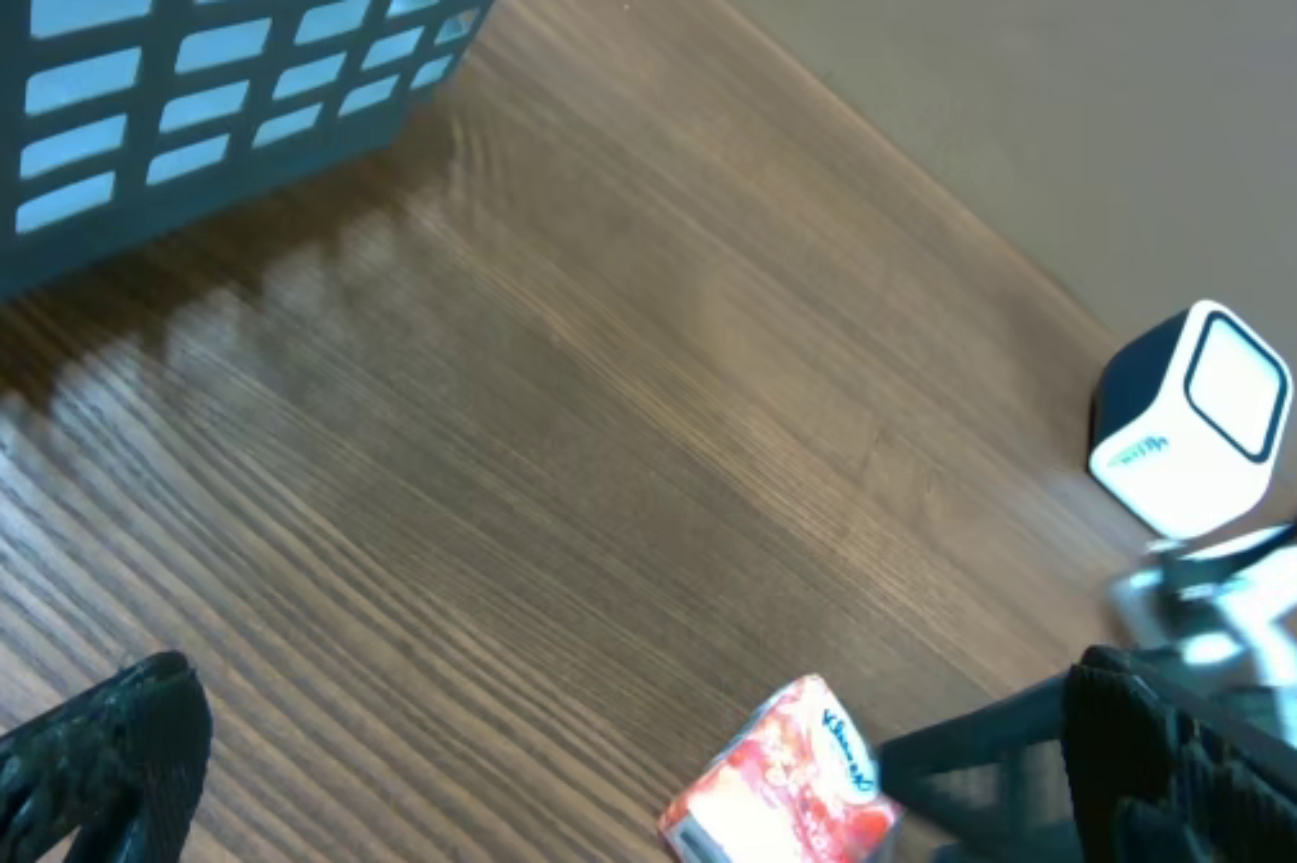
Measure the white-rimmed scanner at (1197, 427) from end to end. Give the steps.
Real size ≈ 11.7 cm
Endpoints: (1122, 352), (1262, 492)
Size in pixels = √((1262 − 1122)² + (492 − 352)²) = 198 px
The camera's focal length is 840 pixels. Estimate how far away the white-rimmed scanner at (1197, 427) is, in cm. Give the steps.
Distance = focal length × real size / size in pixels = 840 × 11.7 / 198 = 49.6 cm
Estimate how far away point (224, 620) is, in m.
0.232
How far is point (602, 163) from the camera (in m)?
0.428
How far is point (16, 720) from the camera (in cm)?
19.9
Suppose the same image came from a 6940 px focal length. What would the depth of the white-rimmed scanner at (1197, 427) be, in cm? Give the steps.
Distance = focal length × real size / size in pixels = 6940 × 11.7 / 198 = 410.1 cm
